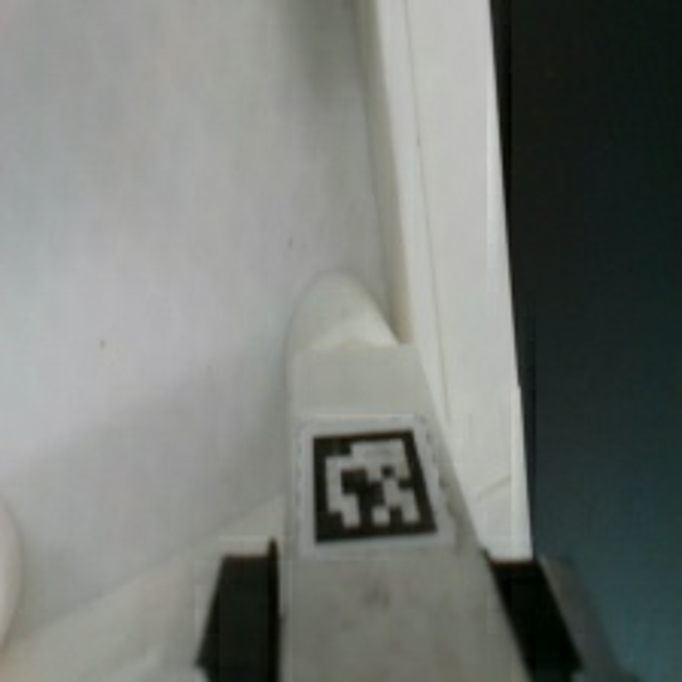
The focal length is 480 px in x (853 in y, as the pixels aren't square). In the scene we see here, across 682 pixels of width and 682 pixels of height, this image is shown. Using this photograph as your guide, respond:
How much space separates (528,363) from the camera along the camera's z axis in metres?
0.170

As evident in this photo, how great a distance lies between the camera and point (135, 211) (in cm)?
13.7

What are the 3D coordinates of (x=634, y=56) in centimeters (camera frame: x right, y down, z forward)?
(9.5, -5.2, 15.8)

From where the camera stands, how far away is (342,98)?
141 millimetres

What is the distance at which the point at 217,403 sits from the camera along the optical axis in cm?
15.1

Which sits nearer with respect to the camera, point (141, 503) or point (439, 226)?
point (439, 226)

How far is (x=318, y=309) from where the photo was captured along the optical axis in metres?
0.146

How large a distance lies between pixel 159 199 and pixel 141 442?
0.043 meters

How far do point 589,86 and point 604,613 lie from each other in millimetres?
120

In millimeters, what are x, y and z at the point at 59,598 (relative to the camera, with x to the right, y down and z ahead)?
(-90, 46, 152)

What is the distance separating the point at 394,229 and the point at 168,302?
0.221ft

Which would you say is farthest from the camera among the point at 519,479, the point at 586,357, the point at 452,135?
the point at 586,357

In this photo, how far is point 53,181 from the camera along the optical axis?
0.431 ft

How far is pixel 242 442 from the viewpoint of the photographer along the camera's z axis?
154mm

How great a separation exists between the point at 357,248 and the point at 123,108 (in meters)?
0.070

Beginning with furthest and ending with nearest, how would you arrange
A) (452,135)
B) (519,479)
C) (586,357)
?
(586,357), (519,479), (452,135)

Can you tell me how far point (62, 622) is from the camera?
152 millimetres

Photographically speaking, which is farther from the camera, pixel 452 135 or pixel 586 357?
pixel 586 357

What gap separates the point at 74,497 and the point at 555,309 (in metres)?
0.161

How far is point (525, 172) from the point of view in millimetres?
157

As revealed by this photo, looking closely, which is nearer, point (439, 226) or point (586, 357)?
point (439, 226)

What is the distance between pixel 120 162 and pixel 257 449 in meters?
0.062

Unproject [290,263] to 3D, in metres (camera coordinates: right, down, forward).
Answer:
(-0.017, -0.012, 0.147)
